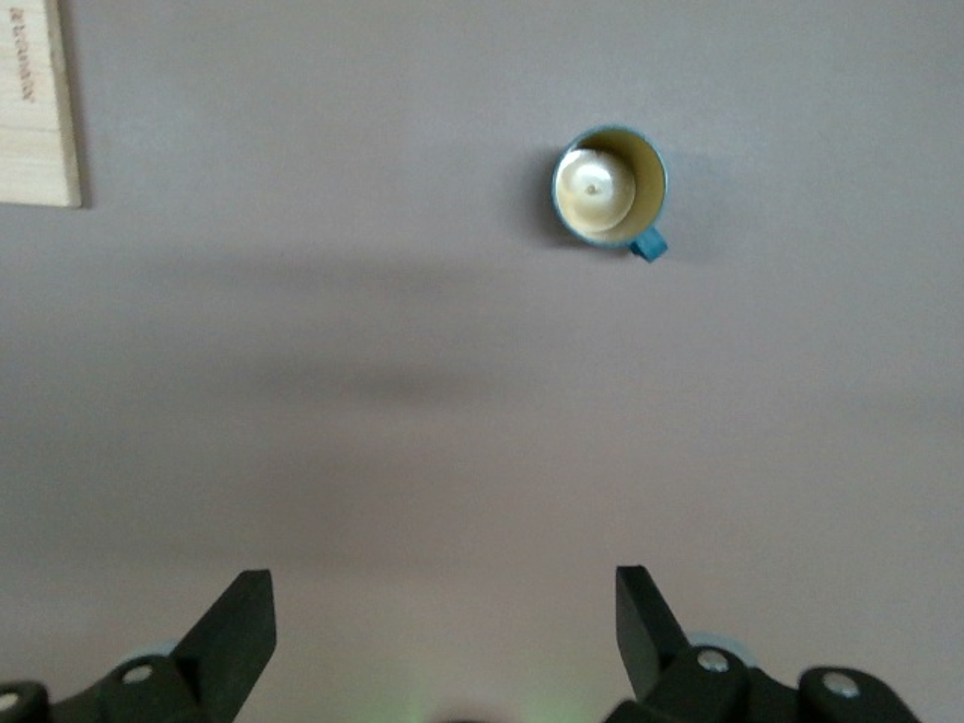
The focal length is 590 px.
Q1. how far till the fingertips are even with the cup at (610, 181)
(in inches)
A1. 14.1 inches

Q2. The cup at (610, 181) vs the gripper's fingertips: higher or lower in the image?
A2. Higher

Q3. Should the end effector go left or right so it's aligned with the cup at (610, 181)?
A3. Right

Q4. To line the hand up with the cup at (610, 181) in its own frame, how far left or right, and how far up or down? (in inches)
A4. Right: 4.8 inches; up: 6.9 inches

